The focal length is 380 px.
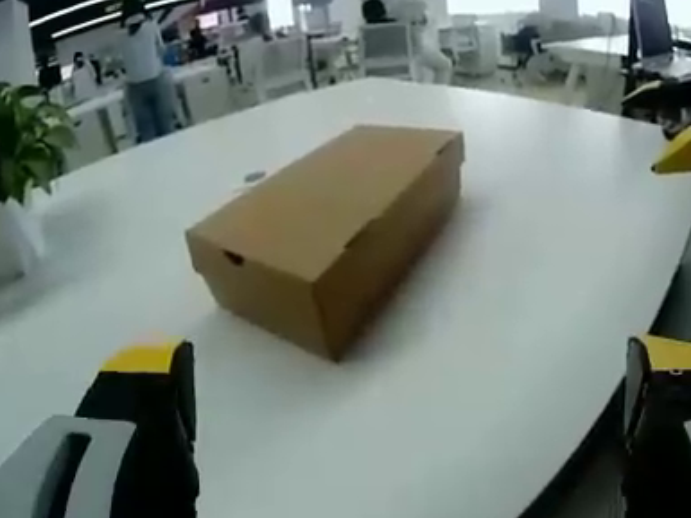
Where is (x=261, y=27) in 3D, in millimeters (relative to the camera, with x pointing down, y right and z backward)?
(-1907, -793, -2759)

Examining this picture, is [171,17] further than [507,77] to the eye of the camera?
Yes

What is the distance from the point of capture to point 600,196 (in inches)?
16.33

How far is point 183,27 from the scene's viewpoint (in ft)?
16.757

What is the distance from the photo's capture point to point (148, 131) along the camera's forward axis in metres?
2.536

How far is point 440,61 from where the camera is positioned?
317.4 centimetres

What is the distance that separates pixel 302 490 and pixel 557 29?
512.5 cm

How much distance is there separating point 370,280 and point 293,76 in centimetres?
305.1

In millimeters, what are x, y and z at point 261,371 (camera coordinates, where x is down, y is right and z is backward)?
(96, -71, -304)

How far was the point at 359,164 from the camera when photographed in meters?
0.390

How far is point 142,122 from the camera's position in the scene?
2482mm

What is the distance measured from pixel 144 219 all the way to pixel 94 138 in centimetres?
274.3

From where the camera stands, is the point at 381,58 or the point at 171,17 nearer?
the point at 381,58

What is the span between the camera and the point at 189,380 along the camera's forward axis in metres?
0.105

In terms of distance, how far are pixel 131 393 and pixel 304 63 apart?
10.932 ft

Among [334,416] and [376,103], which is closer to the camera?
[334,416]

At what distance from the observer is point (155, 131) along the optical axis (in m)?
2.557

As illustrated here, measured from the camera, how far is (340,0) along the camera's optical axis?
17.847ft

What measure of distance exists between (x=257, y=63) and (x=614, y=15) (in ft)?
12.706

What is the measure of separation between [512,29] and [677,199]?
4.773 metres

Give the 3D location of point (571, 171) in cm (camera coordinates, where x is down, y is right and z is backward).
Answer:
(-12.1, 33.4, -48.2)

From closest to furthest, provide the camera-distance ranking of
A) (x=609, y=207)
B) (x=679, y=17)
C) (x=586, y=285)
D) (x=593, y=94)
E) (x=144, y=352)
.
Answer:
(x=144, y=352), (x=586, y=285), (x=609, y=207), (x=593, y=94), (x=679, y=17)

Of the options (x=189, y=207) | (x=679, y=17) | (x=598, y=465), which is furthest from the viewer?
(x=679, y=17)
